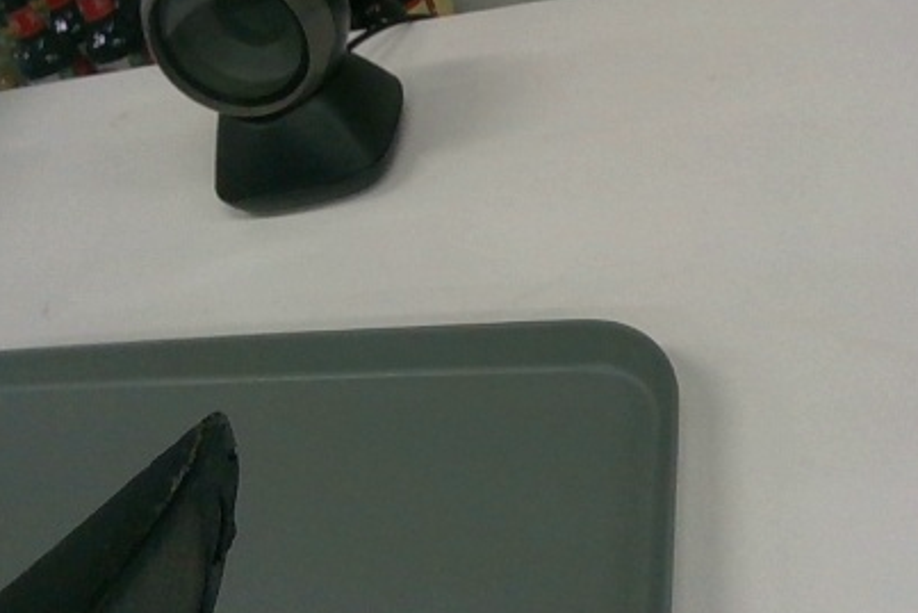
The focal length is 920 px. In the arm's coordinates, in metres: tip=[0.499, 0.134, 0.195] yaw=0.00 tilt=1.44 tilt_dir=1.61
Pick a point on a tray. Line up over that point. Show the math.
Tray: at (447, 582)
Spot straight below the gripper: below the picture
Offset right in the picture ≈ -0.081 m
Offset up in the picture ≈ 0.089 m
Picture right, in the arm's axes = (cos(yaw), sin(yaw)) = (cos(0.00), sin(0.00)) = (1.000, 0.000)
Picture up, in the arm's axes = (-sin(yaw), cos(yaw)) = (0.000, 1.000)
Move = offset right · picture right + offset up · picture up = -0.081 · (1.000, 0.000) + 0.089 · (0.000, 1.000) = (-0.081, 0.089) m
Goal = tip + move = (0.499, 0.134) + (-0.081, 0.089) = (0.418, 0.223) m
Distance to move = √((-0.081)² + 0.089²) = 0.120 m
Lined up to begin with (within 0.02 m)? 0.120 ≥ 0.02, so no
